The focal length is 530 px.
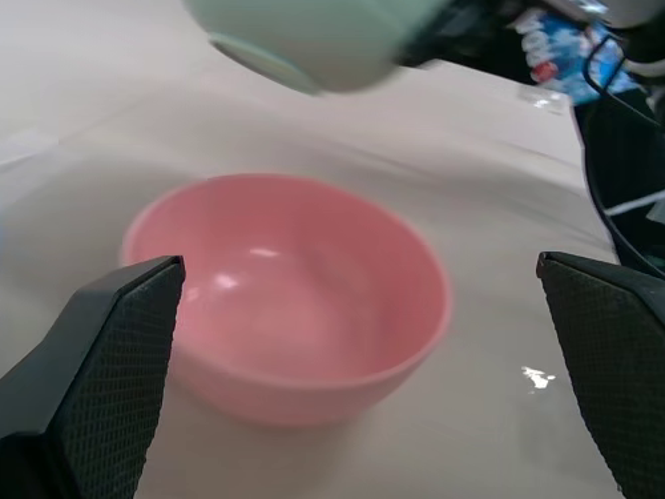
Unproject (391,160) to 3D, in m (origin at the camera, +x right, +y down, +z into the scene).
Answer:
(0.049, -0.074, 0.436)

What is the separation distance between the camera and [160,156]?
1.207ft

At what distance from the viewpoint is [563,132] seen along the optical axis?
1.942 feet

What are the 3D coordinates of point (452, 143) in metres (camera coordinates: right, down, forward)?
(0.113, -0.101, 0.496)

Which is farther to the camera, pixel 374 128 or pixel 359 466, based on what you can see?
pixel 374 128

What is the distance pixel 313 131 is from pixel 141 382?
0.392 meters

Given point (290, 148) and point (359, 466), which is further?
point (290, 148)

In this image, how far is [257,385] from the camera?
17.0cm

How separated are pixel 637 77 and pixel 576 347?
0.354 meters

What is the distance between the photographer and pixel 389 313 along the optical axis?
10.04 inches

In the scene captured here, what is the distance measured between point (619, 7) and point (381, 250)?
21.5 centimetres

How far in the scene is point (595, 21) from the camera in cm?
22.5

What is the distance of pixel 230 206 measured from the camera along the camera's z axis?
266mm

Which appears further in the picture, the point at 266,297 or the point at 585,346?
the point at 266,297

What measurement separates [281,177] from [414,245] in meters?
0.077

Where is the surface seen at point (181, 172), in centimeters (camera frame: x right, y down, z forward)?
(-10.4, -5.3, 35.6)

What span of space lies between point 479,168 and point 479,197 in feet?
0.185

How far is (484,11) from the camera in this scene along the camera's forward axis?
235mm

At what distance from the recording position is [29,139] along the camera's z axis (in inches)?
13.89

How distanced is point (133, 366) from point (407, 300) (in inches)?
7.15

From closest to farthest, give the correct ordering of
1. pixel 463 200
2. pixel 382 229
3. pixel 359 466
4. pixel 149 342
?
pixel 149 342, pixel 359 466, pixel 382 229, pixel 463 200

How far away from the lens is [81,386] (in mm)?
61

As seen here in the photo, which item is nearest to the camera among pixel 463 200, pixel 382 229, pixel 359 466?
pixel 359 466
